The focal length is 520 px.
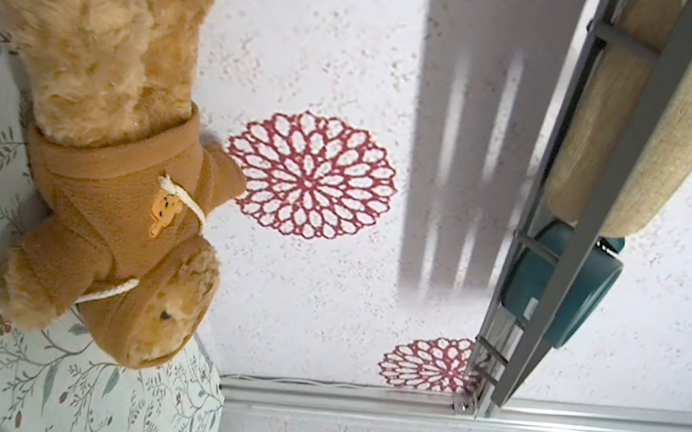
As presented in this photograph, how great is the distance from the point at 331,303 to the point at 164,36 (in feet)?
1.404

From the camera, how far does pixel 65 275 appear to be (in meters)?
0.306

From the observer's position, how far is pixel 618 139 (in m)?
0.274

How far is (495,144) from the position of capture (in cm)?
45.5

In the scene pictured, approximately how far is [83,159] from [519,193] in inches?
14.68

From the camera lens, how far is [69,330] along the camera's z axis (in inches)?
14.00

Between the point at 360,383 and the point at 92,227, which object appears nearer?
the point at 92,227

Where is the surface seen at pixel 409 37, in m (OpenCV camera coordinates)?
(0.043, -0.122, 0.382)

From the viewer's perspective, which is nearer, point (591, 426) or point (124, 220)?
point (124, 220)

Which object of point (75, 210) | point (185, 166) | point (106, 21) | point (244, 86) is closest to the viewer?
point (106, 21)

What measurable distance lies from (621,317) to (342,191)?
1.229 feet

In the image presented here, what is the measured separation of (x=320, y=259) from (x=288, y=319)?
149mm

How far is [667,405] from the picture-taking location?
818 millimetres

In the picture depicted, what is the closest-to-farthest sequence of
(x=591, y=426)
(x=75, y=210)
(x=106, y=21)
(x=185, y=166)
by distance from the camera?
(x=106, y=21)
(x=75, y=210)
(x=185, y=166)
(x=591, y=426)

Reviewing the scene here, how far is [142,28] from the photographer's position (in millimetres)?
246

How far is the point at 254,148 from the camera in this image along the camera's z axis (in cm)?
47.9

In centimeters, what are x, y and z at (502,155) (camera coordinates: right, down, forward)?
(13.3, -5.0, 46.5)

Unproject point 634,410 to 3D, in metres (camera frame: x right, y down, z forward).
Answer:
(0.436, 0.278, 0.835)

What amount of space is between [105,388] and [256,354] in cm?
39.5

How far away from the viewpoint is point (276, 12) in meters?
0.371

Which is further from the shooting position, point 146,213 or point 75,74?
point 146,213

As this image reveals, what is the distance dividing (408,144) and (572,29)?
15.2 cm

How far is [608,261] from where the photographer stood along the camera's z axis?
40.4cm
